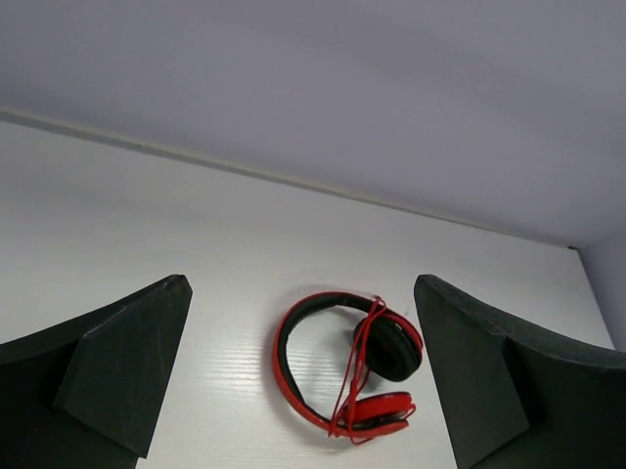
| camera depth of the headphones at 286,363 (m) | 0.45 |
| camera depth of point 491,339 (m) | 0.09 |
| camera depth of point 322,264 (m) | 0.57 |
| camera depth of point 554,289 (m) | 0.73 |
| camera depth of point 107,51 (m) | 0.43 |
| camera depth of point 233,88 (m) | 0.48 |
